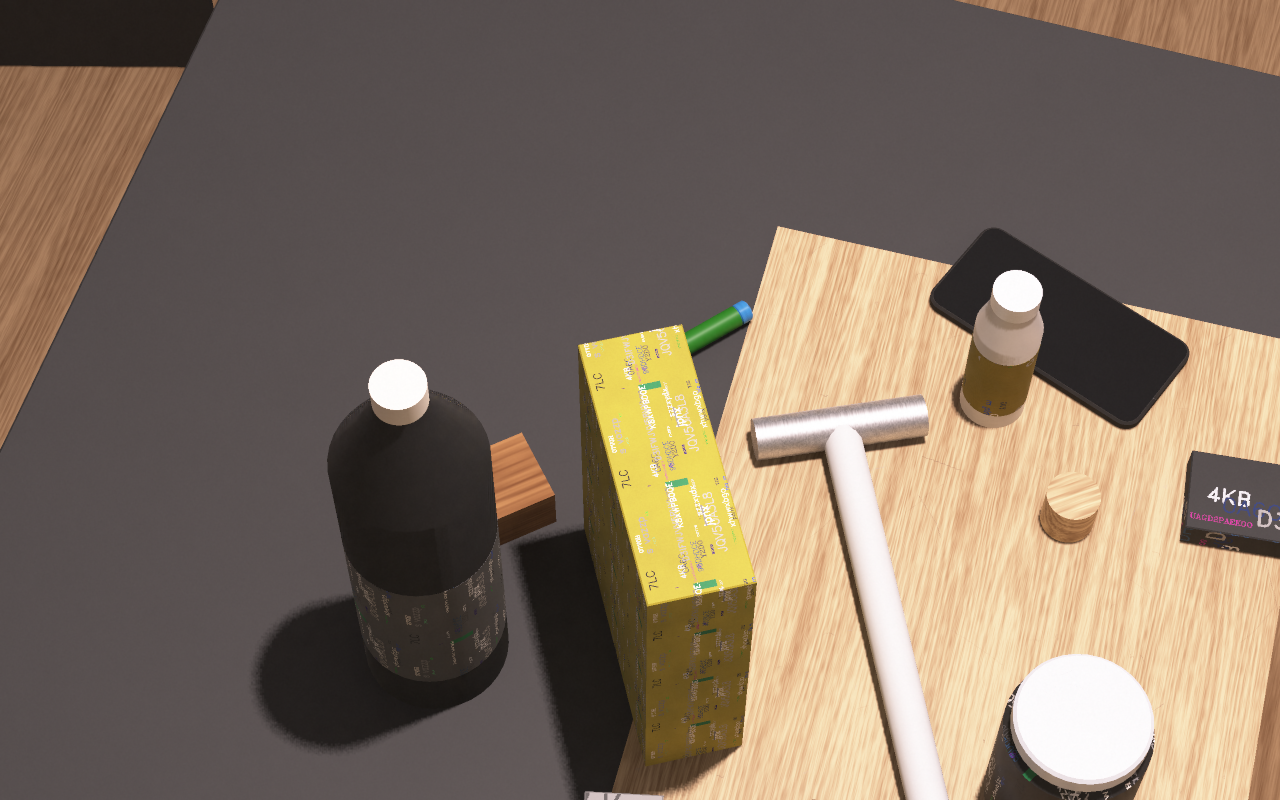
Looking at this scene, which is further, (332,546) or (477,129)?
(477,129)

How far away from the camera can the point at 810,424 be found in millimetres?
1658

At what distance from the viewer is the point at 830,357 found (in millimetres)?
1714

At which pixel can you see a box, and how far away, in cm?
[665,544], 139.7 cm

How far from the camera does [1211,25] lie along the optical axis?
2864 mm

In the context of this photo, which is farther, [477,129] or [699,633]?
[477,129]

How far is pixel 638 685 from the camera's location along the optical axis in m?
1.510

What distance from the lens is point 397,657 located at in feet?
5.035

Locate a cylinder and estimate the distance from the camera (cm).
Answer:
(1070, 507), 162.4 cm

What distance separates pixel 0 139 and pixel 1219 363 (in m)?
1.524

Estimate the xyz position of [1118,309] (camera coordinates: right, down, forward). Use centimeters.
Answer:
(31.3, -5.9, 172.3)

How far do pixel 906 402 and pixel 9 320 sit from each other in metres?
1.291

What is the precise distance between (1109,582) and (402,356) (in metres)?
0.475

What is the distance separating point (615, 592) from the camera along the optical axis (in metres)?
1.534

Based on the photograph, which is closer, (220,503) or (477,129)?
(220,503)

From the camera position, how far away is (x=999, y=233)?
69.02 inches

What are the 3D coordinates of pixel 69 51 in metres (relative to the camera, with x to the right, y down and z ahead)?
(-0.609, -0.372, 2.807)

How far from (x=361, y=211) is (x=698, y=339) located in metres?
0.251

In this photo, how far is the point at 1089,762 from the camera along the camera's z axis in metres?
1.445
